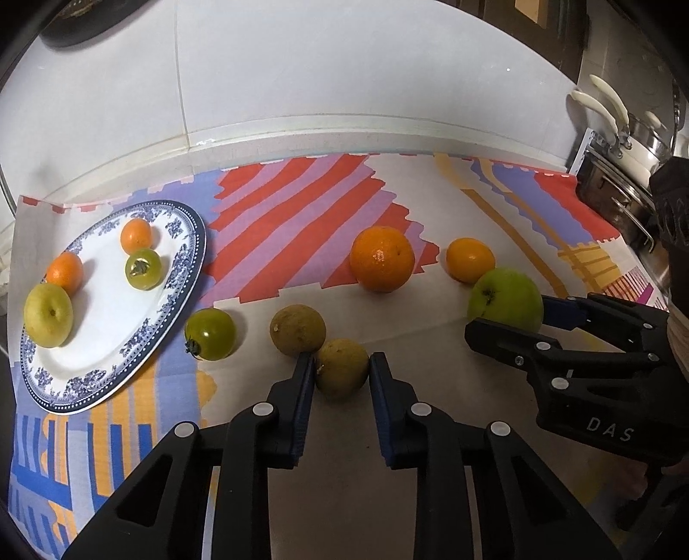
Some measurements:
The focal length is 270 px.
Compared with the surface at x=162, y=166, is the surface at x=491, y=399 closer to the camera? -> Yes
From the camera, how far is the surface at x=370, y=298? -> 16.8 centimetres.
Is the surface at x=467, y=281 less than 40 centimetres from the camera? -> Yes
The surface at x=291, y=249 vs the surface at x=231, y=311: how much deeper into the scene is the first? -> 3.9 centimetres farther.
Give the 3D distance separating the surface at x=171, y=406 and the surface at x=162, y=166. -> Roughly 26.5 centimetres in a straight line.
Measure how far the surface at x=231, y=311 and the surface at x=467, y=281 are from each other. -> About 16.1 centimetres apart.
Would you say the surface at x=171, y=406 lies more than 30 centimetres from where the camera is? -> No
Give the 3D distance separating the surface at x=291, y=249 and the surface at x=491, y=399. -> Roughly 16.9 centimetres.
